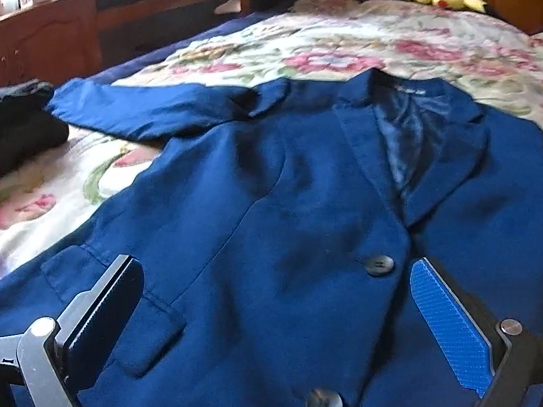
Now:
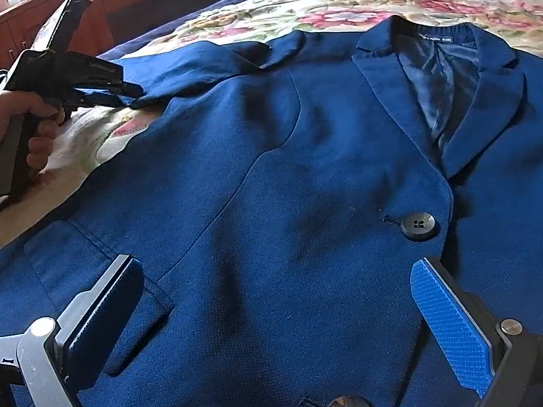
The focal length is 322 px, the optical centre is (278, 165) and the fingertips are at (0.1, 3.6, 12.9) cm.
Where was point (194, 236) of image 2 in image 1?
[200, 268]
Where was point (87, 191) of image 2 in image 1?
[99, 221]
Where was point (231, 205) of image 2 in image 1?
[230, 243]
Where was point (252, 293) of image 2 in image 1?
[248, 314]
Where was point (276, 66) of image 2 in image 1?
[265, 113]
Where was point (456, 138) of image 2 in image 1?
[419, 189]
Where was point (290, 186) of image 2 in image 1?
[278, 229]
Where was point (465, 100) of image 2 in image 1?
[431, 154]
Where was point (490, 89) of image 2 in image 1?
[455, 143]
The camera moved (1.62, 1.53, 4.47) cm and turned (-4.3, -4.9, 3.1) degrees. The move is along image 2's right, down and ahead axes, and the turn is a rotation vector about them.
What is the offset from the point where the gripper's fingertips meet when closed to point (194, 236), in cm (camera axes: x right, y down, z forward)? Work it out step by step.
Match in image 1: (200, 268)
Lens distortion: small
With the camera's turn undone = (200, 268) rotated by (4.3, 4.9, -3.1) degrees = (235, 244)
Parallax in x = 235 - 194 = 41 px
Pixels from centre = 235 - 278 = -43 px
Depth = (focal length · move right - pixels from centre · move ahead) / parallax = (322 · 1.62 - (-43) · 4.47) / 41 = (521.64 - (-192.21)) / 41 = 713.85 / 41 = 17.4 cm
Right of the camera ≈ -4.7 cm
Down from the camera ≈ 4.0 cm
From the fingertips = (right, down, depth) - fingertips = (-4.7, 4.0, 17.4) - (0.1, 3.6, 12.9) = (-4.8, 0.4, 4.5) cm
Between the fingers? no
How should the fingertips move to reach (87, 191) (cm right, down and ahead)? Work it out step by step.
Match in image 1: (99, 221)
Lens distortion: noticeable, but triangulation still works here
With the camera's turn undone = (99, 221) rotated by (4.3, 4.9, -3.1) degrees = (138, 203)
Parallax in x = 138 - 87 = 51 px
Pixels from centre = 138 - 278 = -140 px
Depth = (focal length · move right - pixels from centre · move ahead) / parallax = (322 · 1.62 - (-140) · 4.47) / 51 = (521.64 - (-625.8)) / 51 = 1147.44 / 51 = 22.5 cm
Right of the camera ≈ -15.2 cm
Down from the camera ≈ 2.1 cm
From the fingertips = (right, down, depth) - fingertips = (-15.2, 2.1, 22.5) - (0.1, 3.6, 12.9) = (-15.3, -1.5, 9.6) cm
Between the fingers? no
